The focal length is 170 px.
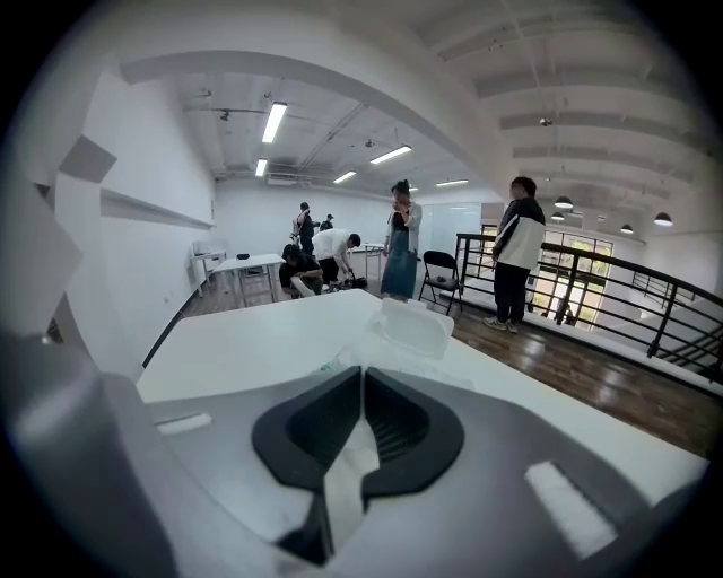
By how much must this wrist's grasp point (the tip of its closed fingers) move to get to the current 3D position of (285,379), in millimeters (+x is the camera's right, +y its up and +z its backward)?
(-112, -86, -111)

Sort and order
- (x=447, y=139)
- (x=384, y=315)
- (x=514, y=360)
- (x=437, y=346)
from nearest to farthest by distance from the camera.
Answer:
(x=437, y=346) → (x=384, y=315) → (x=514, y=360) → (x=447, y=139)

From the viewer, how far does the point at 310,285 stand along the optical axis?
195.6cm

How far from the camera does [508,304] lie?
154.9 cm

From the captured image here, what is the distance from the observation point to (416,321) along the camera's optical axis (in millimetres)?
175

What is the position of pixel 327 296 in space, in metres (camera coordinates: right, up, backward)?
(-0.129, -0.037, -0.553)

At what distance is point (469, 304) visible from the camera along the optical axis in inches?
84.90

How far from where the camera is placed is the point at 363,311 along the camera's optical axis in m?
0.453

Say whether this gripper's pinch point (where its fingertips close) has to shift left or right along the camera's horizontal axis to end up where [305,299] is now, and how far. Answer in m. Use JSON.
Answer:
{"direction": "left", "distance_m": 0.185}

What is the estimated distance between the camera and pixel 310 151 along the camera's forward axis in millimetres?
3721

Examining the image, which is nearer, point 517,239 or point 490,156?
point 517,239

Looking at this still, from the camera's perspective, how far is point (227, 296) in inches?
96.89

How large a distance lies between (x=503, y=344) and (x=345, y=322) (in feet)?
5.737

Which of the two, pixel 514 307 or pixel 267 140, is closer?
pixel 514 307

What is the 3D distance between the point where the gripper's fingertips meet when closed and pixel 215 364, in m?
0.290

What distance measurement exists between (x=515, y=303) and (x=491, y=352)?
71.7 cm

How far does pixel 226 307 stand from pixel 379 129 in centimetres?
454.3

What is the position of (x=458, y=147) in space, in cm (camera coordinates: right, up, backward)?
(114.9, 172.5, -162.9)

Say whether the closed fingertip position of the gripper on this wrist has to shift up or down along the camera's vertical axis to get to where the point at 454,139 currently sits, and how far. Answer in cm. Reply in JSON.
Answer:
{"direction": "up", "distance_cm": 178.0}

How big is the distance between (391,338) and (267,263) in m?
1.460

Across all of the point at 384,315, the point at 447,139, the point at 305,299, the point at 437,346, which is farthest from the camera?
the point at 447,139

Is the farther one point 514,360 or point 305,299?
point 514,360

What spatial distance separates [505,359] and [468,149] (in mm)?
2549

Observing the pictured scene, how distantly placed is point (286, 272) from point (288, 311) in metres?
1.467

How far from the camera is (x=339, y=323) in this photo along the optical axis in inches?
15.21

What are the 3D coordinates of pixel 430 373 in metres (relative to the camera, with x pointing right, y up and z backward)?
(0.065, -0.089, -0.155)

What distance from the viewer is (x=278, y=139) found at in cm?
288.6
